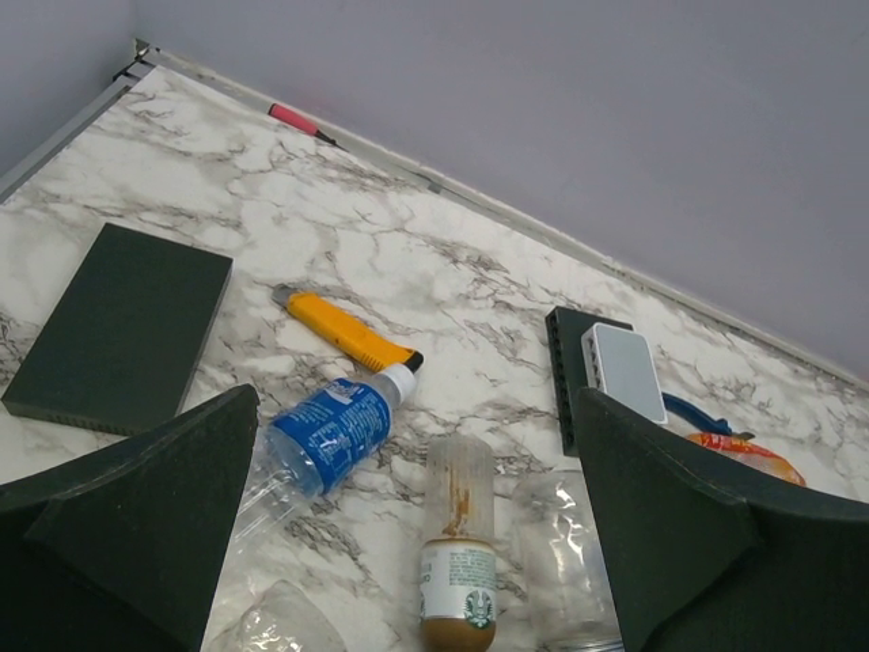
If the brown bottle at (456,567)'s image x-coordinate (increasing rightward) were mistakenly reported using the black rectangle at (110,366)'s, would the value be too large or too small? -> too small
From the wrist camera's view, which side of the black rectangle faces toward the gripper: right or left? -> right
